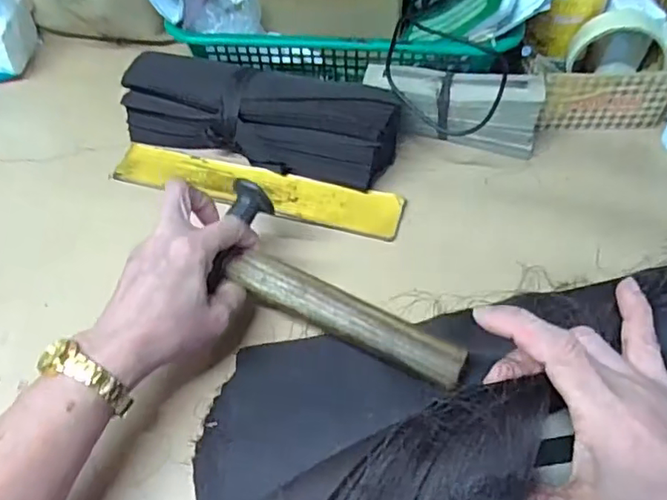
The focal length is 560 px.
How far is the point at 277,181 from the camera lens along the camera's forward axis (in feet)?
1.701

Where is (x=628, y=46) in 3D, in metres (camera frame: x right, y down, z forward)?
(0.285, -0.197, 0.562)

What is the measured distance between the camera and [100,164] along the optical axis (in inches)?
21.22

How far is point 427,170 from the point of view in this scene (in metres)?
0.531

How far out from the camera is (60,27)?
0.669 m

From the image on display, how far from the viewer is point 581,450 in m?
0.267

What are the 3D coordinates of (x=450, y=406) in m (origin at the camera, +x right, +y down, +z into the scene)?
(0.057, 0.076, 0.276)

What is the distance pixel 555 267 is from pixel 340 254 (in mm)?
171

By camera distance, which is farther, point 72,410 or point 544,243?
point 544,243

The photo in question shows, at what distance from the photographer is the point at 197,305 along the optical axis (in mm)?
356

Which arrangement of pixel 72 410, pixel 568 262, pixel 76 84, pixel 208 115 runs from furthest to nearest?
pixel 76 84 → pixel 208 115 → pixel 568 262 → pixel 72 410

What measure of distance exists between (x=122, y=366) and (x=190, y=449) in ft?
0.283

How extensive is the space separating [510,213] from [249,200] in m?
0.228

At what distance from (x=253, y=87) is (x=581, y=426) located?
395 mm

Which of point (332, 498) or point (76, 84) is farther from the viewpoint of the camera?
point (76, 84)

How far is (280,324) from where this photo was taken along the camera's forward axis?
43.2 cm

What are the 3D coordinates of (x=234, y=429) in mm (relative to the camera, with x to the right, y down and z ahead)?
(-65, 117, 363)

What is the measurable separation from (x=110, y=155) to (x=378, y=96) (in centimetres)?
27.2

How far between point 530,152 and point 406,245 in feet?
0.518

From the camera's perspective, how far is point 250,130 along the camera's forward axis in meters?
0.525

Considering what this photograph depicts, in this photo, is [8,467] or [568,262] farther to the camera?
[568,262]

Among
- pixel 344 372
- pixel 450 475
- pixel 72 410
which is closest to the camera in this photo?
pixel 450 475

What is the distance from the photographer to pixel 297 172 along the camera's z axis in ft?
1.700
